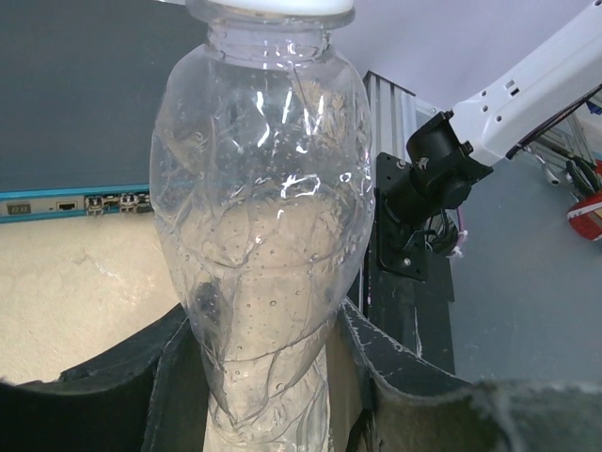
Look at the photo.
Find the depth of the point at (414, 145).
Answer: around 0.471m
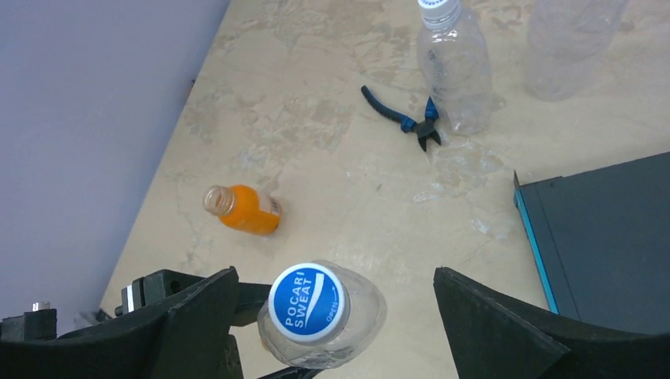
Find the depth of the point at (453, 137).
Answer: around 0.451m
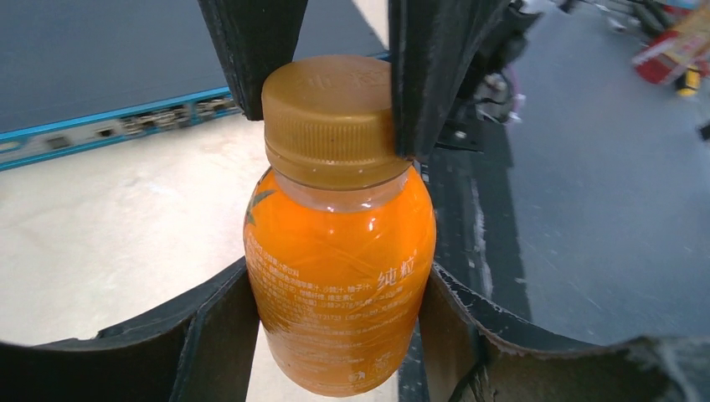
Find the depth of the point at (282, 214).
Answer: around 0.096m
